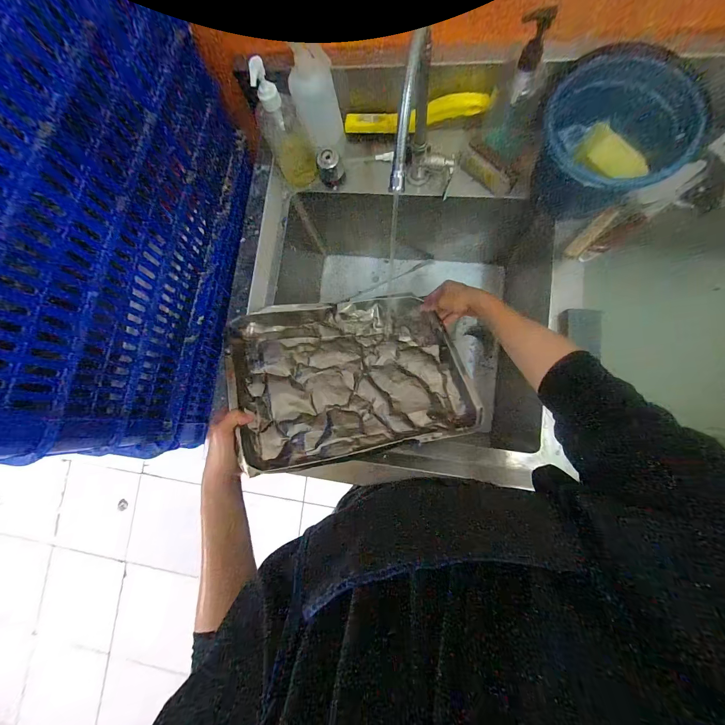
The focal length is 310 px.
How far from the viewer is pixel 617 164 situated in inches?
16.84

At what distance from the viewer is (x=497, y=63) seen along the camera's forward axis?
1.555 ft

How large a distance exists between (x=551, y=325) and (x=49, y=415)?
2.228ft

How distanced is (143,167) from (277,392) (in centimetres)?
33.2

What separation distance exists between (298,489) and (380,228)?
1142 millimetres

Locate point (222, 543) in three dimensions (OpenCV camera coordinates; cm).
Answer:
(-16.9, 21.9, 36.9)

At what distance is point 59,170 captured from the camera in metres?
0.277

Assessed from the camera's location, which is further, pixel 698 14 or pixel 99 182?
pixel 698 14

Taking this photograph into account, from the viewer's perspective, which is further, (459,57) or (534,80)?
(459,57)

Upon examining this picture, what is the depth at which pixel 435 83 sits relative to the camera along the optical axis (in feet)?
1.688

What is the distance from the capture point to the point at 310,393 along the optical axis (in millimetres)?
492

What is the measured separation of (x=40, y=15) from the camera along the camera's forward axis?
0.248 metres

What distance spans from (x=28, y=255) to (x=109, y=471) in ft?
5.186

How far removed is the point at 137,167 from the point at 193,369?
0.940ft

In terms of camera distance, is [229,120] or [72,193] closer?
[72,193]

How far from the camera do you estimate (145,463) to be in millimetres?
1506

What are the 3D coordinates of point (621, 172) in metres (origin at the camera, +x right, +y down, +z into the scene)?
(0.361, -0.264, 0.426)

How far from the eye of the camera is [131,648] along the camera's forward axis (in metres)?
1.505

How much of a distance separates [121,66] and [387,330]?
478 mm

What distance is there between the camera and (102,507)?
1445 millimetres

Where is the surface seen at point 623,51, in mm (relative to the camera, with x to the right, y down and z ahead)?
(367, -436, 429)
